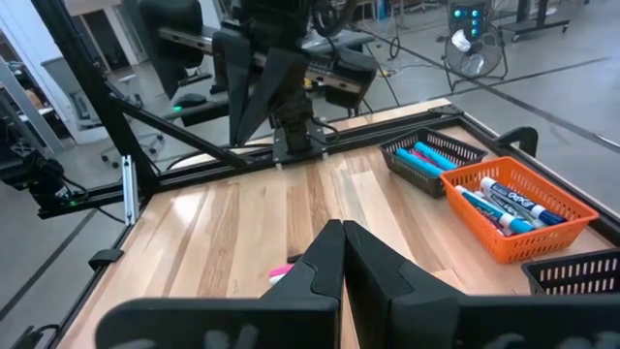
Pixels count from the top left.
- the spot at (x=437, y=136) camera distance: 58.9 cm
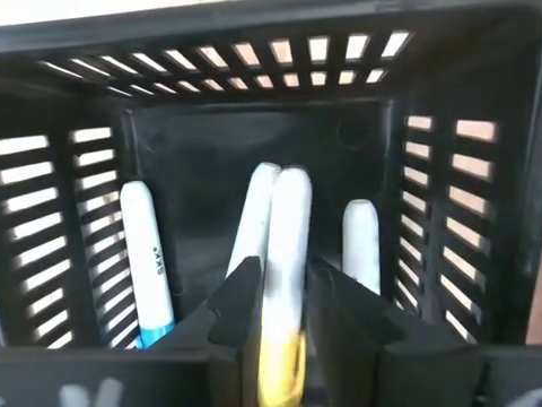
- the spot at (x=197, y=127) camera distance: 11.5 cm
